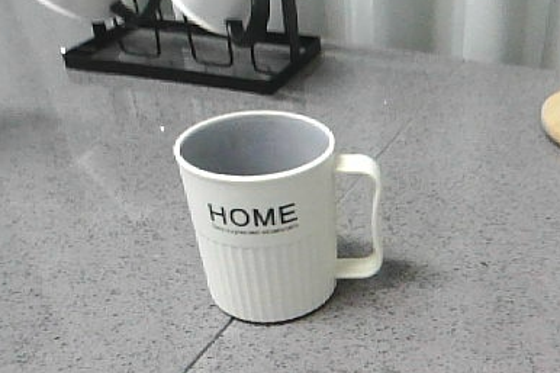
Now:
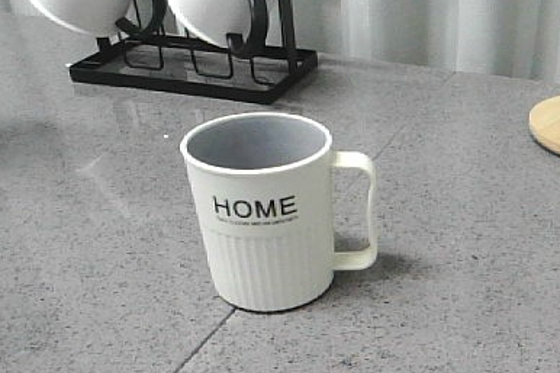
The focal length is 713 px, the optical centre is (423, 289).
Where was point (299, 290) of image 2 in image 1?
[300, 301]
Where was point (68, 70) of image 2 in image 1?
[63, 57]
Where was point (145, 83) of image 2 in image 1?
[142, 71]
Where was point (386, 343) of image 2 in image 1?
[391, 358]
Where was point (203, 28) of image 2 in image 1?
[202, 14]
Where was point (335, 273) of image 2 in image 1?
[338, 281]
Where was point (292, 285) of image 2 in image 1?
[292, 295]
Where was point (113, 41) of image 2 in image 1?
[109, 26]
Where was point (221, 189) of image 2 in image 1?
[217, 196]
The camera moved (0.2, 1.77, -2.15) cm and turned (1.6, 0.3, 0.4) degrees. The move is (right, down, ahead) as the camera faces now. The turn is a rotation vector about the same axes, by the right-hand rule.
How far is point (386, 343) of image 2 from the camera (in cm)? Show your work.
Same point in image 1: (391, 358)
Lens distortion: small
Without the rotation = (391, 358) rotated by (-1.6, -0.3, -0.4) degrees = (388, 378)
Disparity in y = 378 - 343 = 35 px
Pixels from centre = 378 - 289 = 89 px
Depth = (focal length * move down - pixels from centre * move ahead) / disparity = (713 * 1.77 - 89 * (-2.15)) / 35 = (1262.01 - (-191.35)) / 35 = 1453.36 / 35 = 41.5 cm
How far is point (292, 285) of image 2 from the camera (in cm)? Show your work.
Same point in image 1: (292, 295)
Lens distortion: small
Without the rotation = (292, 295) rotated by (-1.6, -0.3, -0.4) degrees = (288, 316)
Disparity in y = 316 - 285 = 31 px
Pixels from centre = 316 - 289 = 27 px
Depth = (focal length * move down - pixels from centre * move ahead) / disparity = (713 * 1.77 - 27 * (-2.15)) / 31 = (1262.01 - (-58.05)) / 31 = 1320.06 / 31 = 42.6 cm
